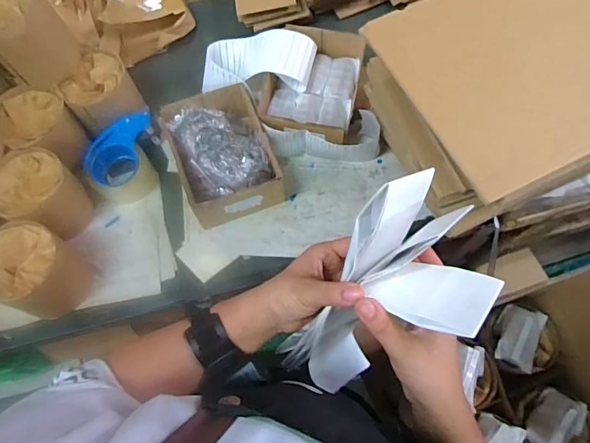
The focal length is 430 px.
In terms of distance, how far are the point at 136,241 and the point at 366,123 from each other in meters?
0.439

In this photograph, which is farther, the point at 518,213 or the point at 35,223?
the point at 518,213

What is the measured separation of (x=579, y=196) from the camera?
71.5cm

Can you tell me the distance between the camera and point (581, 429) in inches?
26.21

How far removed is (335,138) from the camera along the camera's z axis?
2.292 feet

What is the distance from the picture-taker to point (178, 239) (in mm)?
712

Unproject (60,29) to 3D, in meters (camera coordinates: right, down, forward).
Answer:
(-0.375, -0.307, 0.682)

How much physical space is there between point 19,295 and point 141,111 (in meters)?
0.355

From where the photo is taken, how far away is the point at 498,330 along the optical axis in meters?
0.734

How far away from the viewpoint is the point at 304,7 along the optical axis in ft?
2.706

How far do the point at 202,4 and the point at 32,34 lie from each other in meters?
0.371

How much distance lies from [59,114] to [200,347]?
0.516 m

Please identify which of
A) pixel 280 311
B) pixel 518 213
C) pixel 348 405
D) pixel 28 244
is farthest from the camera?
pixel 518 213

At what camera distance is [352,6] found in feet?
2.830

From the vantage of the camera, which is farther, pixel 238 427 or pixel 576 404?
pixel 576 404

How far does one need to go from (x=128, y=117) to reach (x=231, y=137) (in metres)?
0.185

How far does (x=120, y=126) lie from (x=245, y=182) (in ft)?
0.788

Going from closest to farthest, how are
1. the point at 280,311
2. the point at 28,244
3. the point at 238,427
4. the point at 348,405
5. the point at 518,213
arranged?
the point at 238,427 < the point at 348,405 < the point at 280,311 < the point at 28,244 < the point at 518,213

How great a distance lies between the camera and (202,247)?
0.706 m

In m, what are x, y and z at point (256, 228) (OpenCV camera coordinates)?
(-0.064, 0.011, 0.713)

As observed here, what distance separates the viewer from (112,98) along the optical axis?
0.717m

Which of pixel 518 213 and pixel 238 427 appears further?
pixel 518 213

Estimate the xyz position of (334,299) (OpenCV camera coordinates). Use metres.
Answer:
(0.035, 0.067, 0.370)
